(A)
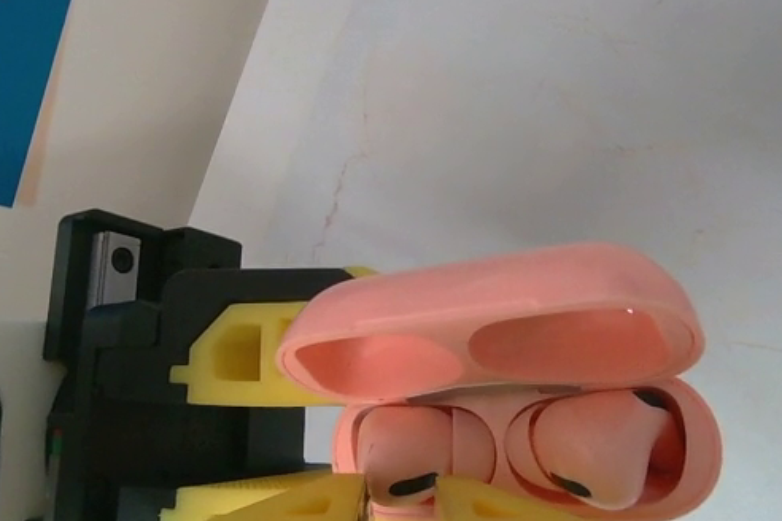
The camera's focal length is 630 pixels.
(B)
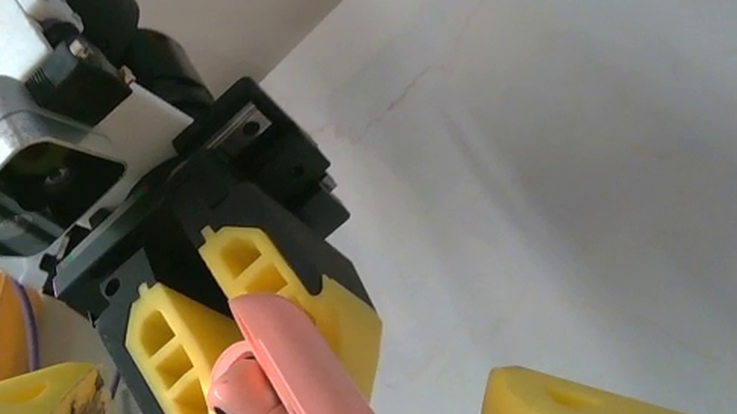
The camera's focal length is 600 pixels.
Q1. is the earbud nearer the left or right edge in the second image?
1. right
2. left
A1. 2. left

